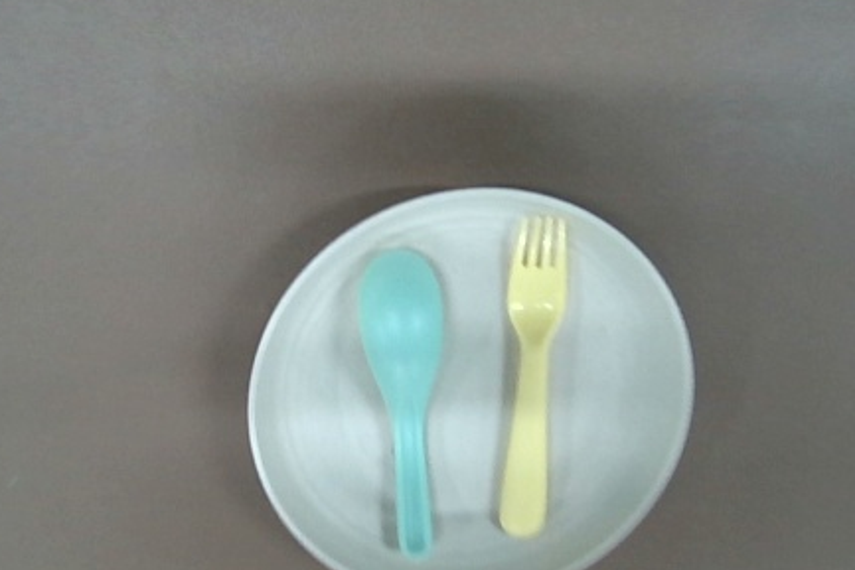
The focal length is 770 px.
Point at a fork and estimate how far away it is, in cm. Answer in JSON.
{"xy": [538, 271], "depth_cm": 33.1}
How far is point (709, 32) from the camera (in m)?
0.312
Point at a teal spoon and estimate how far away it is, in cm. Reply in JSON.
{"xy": [401, 300], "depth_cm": 32.1}
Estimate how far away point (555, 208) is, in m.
0.316
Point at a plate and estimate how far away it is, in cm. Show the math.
Position in the image: (621, 379)
Edges: (249, 396), (692, 396)
Size in the image = 692 − 249 = 443 px
Actual size ≈ 19.8 cm
Depth = focal length × actual size ÷ size in the image = 770 × 19.8 ÷ 443 = 34.4 cm
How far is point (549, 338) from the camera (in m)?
0.342
